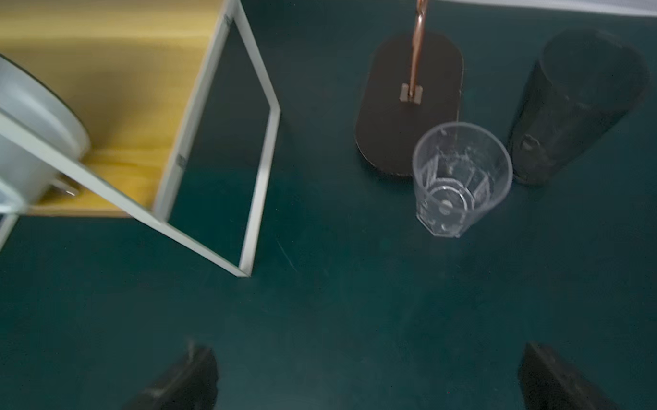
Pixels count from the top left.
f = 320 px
Measure how far the spot at pixel column 512, row 248 and the spot at pixel column 348, row 145 are from each other. In centimetres, please. Just the number.
Answer: 21.7
Point to the dark cup, then give the depth in centimetres. (Use "null" if it's out of view.)
Answer: column 575, row 102, 23.2 cm
Can you tell me whether the spot at pixel column 318, row 0 or the spot at pixel column 279, row 340 is closer to the camera?
Answer: spot at pixel column 279, row 340
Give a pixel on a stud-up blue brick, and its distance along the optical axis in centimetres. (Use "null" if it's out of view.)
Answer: null
